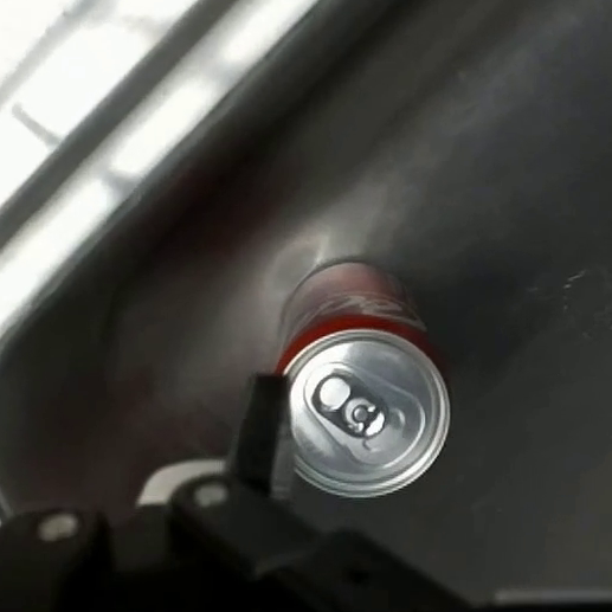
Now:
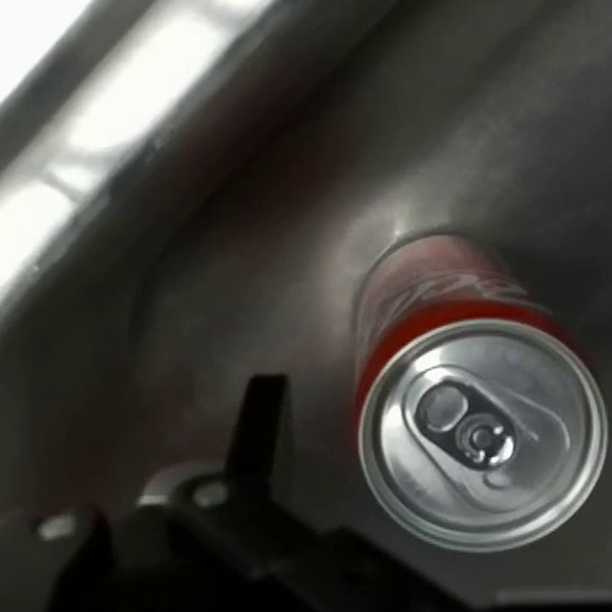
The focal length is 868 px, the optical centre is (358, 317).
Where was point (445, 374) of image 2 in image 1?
[334, 368]
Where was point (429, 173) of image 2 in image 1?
[339, 212]
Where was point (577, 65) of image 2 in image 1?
[453, 131]
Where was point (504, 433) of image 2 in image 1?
[377, 411]
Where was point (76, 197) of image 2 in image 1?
[70, 247]
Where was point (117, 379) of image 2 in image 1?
[90, 377]
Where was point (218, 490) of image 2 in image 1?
on the gripper
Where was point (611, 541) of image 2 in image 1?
[490, 507]
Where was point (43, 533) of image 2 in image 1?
on the gripper
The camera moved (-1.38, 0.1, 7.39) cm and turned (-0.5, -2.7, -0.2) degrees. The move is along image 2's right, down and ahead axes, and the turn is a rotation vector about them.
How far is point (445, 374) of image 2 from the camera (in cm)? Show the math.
Same point in image 1: (334, 368)
Lens distortion: small
Without the rotation = (334, 368) rotated by (0.5, 2.7, 0.2) degrees = (375, 360)
Disparity in x = 375 - 445 = -70 px
Pixels from centre = 375 - 358 = 17 px
Depth = (focal length · move right - pixels from centre · move ahead) / disparity = (868 · (-1.38) - 17 · 7.39) / (-70) = (-1197.84 - 125.63) / (-70) = -1323.47 / (-70) = 18.9 cm
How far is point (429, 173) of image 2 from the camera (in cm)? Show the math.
Same point in image 1: (339, 212)
Lens distortion: small
Without the rotation = (339, 212) rotated by (0.5, 2.7, 0.2) degrees = (380, 204)
Disparity in x = 380 - 429 = -49 px
Pixels from centre = 380 - 358 = 22 px
Depth = (focal length · move right - pixels from centre · move ahead) / disparity = (868 · (-1.38) - 22 · 7.39) / (-49) = (-1197.84 - 162.58) / (-49) = -1360.42 / (-49) = 27.8 cm
